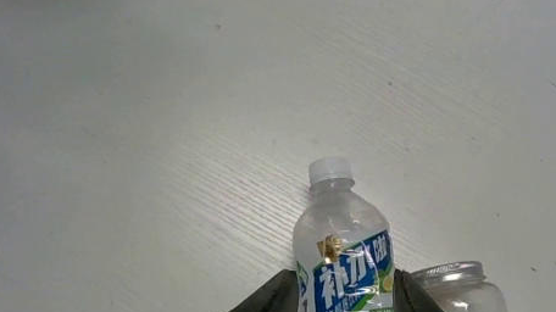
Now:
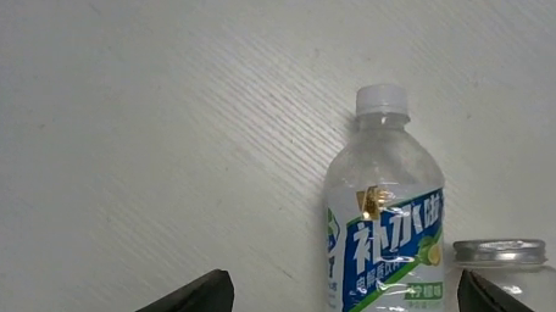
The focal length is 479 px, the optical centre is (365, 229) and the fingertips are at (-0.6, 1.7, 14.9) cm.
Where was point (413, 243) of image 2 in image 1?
[369, 276]
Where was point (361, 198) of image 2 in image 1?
[321, 246]
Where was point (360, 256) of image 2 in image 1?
[327, 294]
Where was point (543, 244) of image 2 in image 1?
[479, 264]
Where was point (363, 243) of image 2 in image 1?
[328, 282]
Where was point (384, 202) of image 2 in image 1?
[340, 247]
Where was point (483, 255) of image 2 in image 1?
[431, 279]
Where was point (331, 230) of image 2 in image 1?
[302, 278]
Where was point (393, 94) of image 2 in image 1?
[337, 163]
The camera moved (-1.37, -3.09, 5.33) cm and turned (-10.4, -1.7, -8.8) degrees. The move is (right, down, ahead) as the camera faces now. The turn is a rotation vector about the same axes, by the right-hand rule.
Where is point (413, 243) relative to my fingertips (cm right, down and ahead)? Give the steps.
In image 1: (369, 276)
Lens distortion: small
Corrected for the turn = (369, 276) rotated by (10.4, 1.7, 8.8) degrees = (383, 190)
Shift in y = 190 - 243 = -53 px
Pixels from centre = 190 - 229 = -39 px
Depth = (focal length * move down - pixels from centre * move ahead) / shift = (479 * (-3.09) - (-39) * 5.33) / (-53) = (-1480.11 - (-207.87)) / (-53) = -1272.24 / (-53) = 24.0 cm
Right of the camera = (x - centre x) * depth / focal length = (413 - 365) * 24.0 / 479 = 2.4 cm
Down from the camera = (y - centre y) * depth / focal length = (243 - 229) * 24.0 / 479 = 0.7 cm
Offset = (right, down, depth) - fingertips = (2.4, 0.7, 24.0) - (-0.6, 1.7, 14.9) = (3.0, -1.0, 9.1) cm
Would closing now pinch that exact spot? no
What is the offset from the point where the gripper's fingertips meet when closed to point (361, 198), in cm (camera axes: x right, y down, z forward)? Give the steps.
In image 1: (321, 246)
Lens distortion: small
Corrected for the turn = (321, 246) rotated by (10.4, 1.7, 8.8) degrees = (339, 153)
Shift in y = 153 - 198 = -45 px
Pixels from centre = 153 - 229 = -76 px
Depth = (focal length * move down - pixels from centre * move ahead) / shift = (479 * (-3.09) - (-76) * 5.33) / (-45) = (-1480.11 - (-405.08)) / (-45) = -1075.03 / (-45) = 23.9 cm
Right of the camera = (x - centre x) * depth / focal length = (361 - 365) * 23.9 / 479 = -0.2 cm
Down from the camera = (y - centre y) * depth / focal length = (198 - 229) * 23.9 / 479 = -1.5 cm
Offset = (right, down, depth) - fingertips = (-0.2, -1.5, 23.9) - (-0.6, 1.7, 14.9) = (0.4, -3.2, 9.0) cm
Would closing now pinch that exact spot? no
